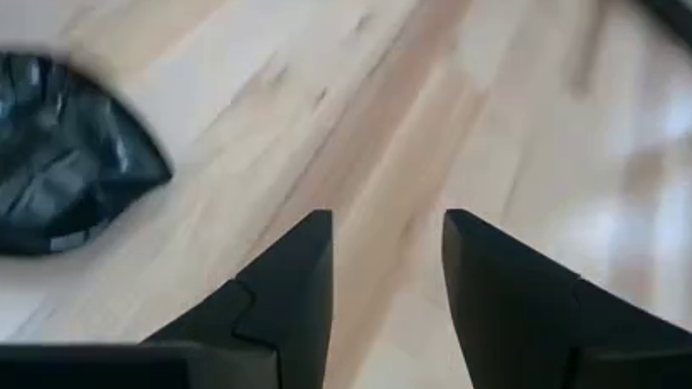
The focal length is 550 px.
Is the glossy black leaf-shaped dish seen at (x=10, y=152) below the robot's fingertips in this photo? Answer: no
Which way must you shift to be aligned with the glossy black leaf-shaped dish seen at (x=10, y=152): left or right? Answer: left
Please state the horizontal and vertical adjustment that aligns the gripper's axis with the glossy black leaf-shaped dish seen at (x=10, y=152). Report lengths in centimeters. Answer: 14.6cm to the left, then 2.3cm down
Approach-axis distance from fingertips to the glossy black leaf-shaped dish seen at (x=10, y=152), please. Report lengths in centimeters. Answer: approx. 11.0cm
